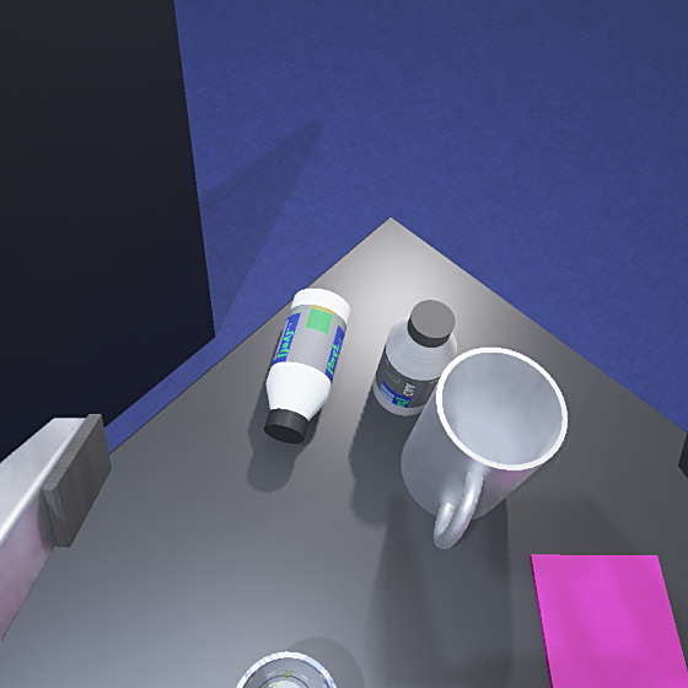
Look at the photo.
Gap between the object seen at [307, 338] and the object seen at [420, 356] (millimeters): 31 millimetres
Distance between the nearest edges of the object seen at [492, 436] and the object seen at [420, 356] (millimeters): 10 millimetres
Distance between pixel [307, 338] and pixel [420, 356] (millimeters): 88 millimetres
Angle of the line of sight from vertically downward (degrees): 31°
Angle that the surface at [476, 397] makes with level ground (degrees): 90°
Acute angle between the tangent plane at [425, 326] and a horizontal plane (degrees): 1°
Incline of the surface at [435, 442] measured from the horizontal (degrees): 90°
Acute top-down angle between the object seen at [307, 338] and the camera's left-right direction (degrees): 77°
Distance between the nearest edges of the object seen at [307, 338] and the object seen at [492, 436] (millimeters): 66 millimetres
